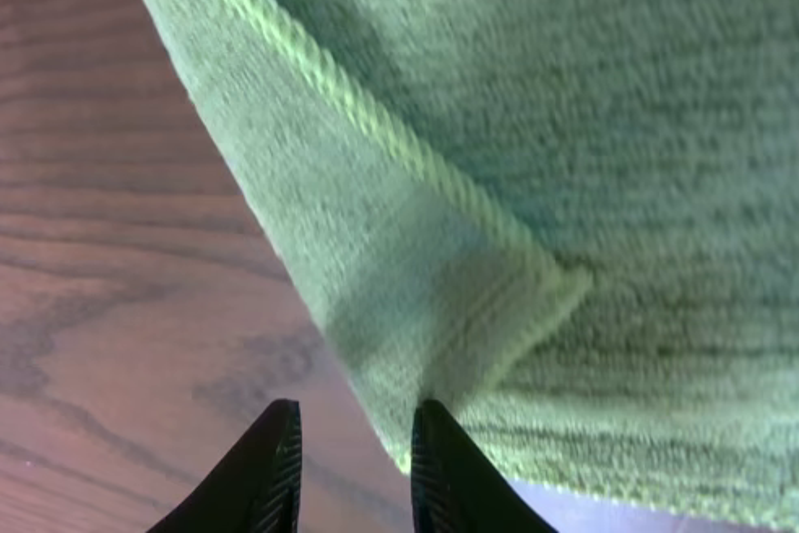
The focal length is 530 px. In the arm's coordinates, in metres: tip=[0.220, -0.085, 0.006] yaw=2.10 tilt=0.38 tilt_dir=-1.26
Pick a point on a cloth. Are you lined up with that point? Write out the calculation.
Cloth: pixel (536, 132)
Where the gripper would land: (373, 380)
Gap right in the image ≈ 0.025 m
Gap up in the image ≈ 0.053 m
Image right, in the arm's axes = (cos(yaw), sin(yaw)) = (cos(2.10), sin(2.10)) = (-0.505, 0.863)
Image up, in the arm's axes = (-sin(yaw), cos(yaw)) = (-0.863, -0.505)
Move = gap right · image right + gap up · image up = 0.025 · (-0.505, 0.863) + 0.053 · (-0.863, -0.505) = (-0.058, -0.005) m
Goal = tip + move = (0.220, -0.085) + (-0.058, -0.005) = (0.162, -0.090) m
Length of the move = √((-0.058)² + (-0.005)²) = 0.058 m
Lined up (within 0.02 m)? 0.058 ≥ 0.02, so no
